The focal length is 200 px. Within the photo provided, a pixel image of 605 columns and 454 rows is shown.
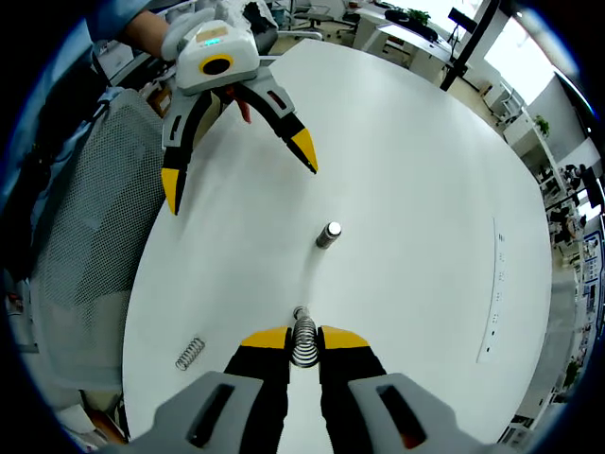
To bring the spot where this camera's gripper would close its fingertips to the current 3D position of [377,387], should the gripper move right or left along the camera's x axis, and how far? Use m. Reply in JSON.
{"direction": "right", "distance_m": 0.020}

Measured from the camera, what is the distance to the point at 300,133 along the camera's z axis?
7.15 inches

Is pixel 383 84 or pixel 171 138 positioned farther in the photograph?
pixel 383 84

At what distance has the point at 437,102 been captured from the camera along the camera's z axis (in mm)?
366

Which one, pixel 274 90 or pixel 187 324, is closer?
pixel 274 90

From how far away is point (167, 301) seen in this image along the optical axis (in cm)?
19.2

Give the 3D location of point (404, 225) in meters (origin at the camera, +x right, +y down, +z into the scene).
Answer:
(0.133, -0.012, 0.249)

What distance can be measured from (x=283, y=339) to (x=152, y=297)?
0.212m

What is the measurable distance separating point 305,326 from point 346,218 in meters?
0.157

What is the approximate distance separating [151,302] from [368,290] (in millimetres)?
273

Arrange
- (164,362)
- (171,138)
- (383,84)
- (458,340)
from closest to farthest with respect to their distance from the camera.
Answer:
1. (171,138)
2. (164,362)
3. (458,340)
4. (383,84)

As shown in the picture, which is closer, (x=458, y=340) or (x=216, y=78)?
(x=216, y=78)

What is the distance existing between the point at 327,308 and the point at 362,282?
51 mm

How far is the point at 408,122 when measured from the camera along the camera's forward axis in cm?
31.3

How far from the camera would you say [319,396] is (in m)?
0.181

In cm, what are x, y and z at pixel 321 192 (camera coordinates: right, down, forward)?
(2.0, -5.3, 24.8)

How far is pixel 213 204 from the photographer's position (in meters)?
0.229

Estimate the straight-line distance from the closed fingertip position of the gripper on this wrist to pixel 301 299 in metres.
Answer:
0.087

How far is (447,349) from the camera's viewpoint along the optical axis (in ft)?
0.679

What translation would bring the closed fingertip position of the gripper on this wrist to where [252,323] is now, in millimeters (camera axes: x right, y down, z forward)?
(-63, 36, 74)

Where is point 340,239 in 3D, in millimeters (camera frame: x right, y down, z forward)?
(41, 6, 234)

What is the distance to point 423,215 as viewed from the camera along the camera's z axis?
25.7 cm

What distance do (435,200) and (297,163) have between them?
22.3cm

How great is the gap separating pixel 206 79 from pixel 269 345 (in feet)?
0.654

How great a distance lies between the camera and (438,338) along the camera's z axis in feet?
0.693

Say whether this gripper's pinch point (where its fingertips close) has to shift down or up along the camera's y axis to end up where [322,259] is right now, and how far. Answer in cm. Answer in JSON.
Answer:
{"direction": "up", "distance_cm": 3.3}

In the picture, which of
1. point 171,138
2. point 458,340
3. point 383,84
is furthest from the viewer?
point 383,84
